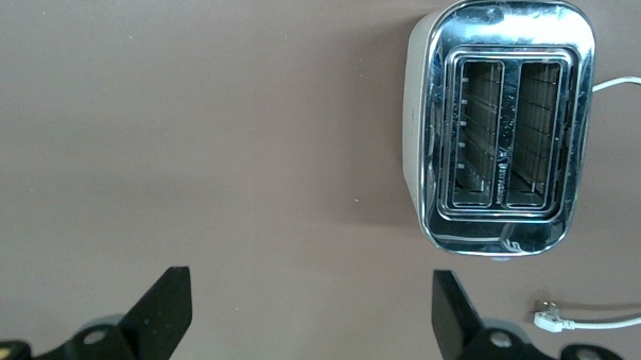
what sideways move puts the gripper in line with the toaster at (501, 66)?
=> 156 mm right
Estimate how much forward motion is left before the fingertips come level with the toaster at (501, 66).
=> 216 mm
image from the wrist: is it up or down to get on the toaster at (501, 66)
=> up
